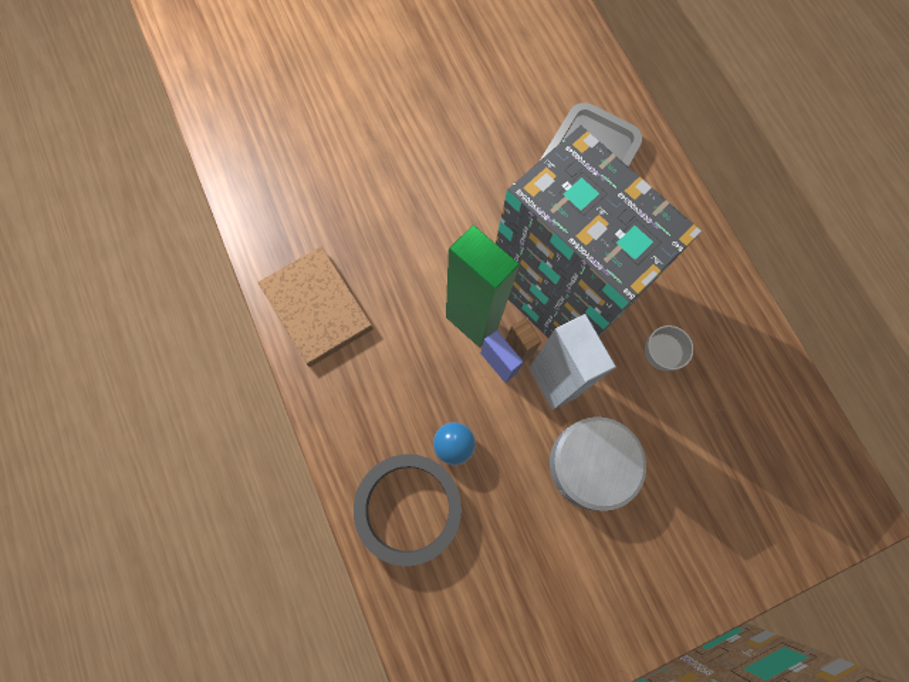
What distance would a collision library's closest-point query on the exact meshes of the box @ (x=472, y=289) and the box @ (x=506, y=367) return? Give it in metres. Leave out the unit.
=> 0.005
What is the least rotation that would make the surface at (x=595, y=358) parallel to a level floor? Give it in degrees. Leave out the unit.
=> 0
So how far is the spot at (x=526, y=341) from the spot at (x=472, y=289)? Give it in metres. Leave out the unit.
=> 0.095
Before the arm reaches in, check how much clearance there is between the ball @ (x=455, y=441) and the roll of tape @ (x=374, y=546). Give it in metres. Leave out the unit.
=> 0.004
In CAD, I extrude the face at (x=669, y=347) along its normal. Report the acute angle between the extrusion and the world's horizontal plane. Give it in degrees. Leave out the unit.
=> 89
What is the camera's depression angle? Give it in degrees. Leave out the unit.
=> 75
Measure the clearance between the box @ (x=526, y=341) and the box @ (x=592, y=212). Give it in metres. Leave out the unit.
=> 0.020
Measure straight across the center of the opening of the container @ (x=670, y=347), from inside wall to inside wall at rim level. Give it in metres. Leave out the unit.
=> 0.042
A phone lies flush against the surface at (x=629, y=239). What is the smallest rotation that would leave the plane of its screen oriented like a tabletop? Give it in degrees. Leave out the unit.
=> 0
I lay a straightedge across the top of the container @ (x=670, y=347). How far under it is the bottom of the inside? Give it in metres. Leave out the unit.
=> 0.018
